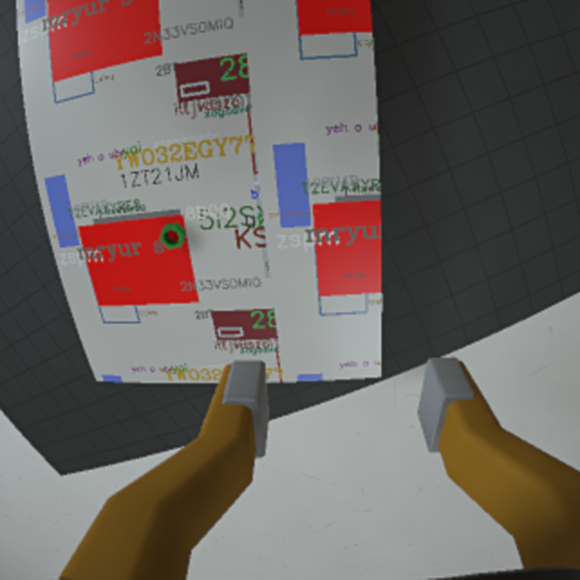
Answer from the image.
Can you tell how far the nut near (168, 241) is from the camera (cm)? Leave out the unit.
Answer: 17.4
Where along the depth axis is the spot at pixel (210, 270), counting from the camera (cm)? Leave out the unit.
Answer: 18.1
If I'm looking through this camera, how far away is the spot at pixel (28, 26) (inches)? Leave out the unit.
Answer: 5.4
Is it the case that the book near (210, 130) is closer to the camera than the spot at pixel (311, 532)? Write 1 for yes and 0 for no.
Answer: 1
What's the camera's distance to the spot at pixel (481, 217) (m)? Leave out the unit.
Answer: 0.183
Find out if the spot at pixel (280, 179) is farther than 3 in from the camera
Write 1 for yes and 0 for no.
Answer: 1
